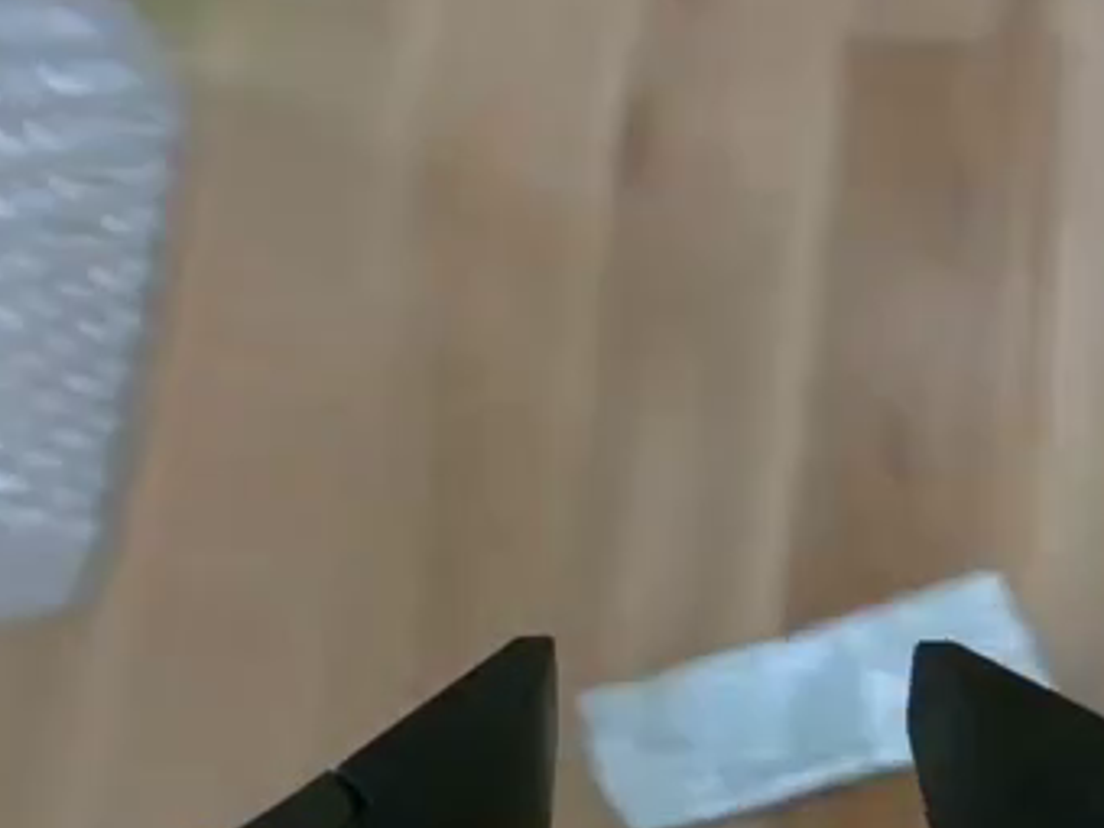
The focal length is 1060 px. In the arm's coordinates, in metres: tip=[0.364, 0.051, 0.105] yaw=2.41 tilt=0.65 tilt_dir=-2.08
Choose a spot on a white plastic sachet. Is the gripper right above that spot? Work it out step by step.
White plastic sachet: pixel (758, 725)
Going straight down, the gripper lands at: (776, 758)
Offset right in the image ~ -0.004 m
Offset up in the image ~ 0.006 m
Image right, in the arm's axes = (cos(yaw), sin(yaw)) = (cos(2.41), sin(2.41)) = (-0.744, 0.668)
Image up, in the arm's axes = (-sin(yaw), cos(yaw)) = (-0.668, -0.744)
Move = offset right * image right + offset up * image up = -0.004 * (-0.744, 0.668) + 0.006 * (-0.668, -0.744) = (-0.001, -0.007) m
Target = tip + move = (0.364, 0.051) + (-0.001, -0.007) = (0.363, 0.044) m
Length of the move = sqrt((-0.001)**2 + (-0.007)**2) = 0.007 m
Lined up (within 0.02 m)? 0.007 < 0.02, so yes
